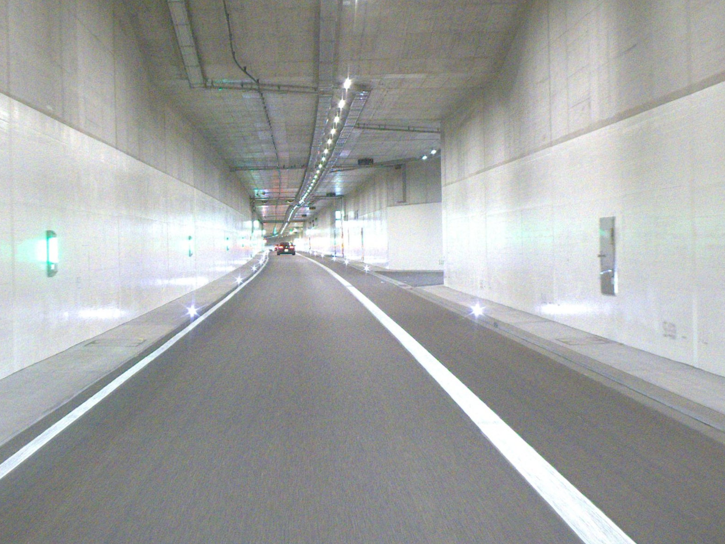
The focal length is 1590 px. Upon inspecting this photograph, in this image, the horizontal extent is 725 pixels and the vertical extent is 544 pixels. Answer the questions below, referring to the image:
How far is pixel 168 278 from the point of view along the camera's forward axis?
3334cm

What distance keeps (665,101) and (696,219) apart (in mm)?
2040

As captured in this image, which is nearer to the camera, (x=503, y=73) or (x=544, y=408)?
(x=544, y=408)

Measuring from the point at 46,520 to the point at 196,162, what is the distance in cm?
3471

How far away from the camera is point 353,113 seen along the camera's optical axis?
1802 inches

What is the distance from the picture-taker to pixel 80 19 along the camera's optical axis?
21.9 meters

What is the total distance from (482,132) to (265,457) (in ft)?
101

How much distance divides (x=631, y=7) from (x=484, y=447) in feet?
37.5

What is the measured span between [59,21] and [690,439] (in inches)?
440

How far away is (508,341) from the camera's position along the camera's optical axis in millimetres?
22581

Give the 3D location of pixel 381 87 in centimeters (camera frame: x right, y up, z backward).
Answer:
(44, 422, -3654)

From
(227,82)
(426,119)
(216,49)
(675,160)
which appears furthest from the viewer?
(426,119)

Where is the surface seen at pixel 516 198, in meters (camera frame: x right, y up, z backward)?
(3.35, 1.58, -34.52)

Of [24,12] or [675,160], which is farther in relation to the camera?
[675,160]

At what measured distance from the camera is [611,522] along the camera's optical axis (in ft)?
27.6

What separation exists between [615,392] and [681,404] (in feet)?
3.37

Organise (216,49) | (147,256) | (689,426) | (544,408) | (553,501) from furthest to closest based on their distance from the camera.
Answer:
1. (216,49)
2. (147,256)
3. (544,408)
4. (689,426)
5. (553,501)

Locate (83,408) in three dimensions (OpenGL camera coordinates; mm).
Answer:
(-2463, -1193, -13972)

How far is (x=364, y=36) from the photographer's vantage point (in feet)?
104

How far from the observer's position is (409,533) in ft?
26.7

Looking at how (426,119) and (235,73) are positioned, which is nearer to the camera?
(235,73)

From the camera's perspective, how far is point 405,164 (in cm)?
7648

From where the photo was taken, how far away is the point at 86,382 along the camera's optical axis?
1619 centimetres
